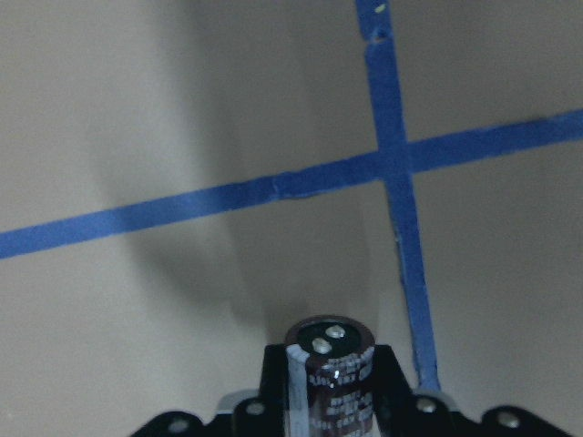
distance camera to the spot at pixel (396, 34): 0.139 metres
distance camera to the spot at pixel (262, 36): 0.139 metres
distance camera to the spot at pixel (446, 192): 0.156 metres
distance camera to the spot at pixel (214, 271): 0.165 metres
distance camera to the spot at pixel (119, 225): 0.159 metres
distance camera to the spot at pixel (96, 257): 0.163 metres
